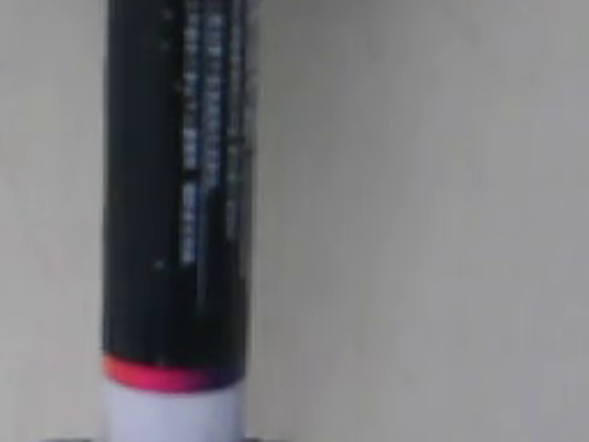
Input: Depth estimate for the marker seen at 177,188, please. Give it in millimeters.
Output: That's 95 millimeters.
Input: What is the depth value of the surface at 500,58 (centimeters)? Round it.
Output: Estimated at 14 centimeters.
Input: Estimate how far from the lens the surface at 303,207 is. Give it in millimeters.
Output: Roughly 146 millimeters.
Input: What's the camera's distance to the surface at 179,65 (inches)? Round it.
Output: That's 4 inches.
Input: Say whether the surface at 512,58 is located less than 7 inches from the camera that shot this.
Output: yes
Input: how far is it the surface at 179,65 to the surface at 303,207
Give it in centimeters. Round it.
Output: About 6 centimeters apart.
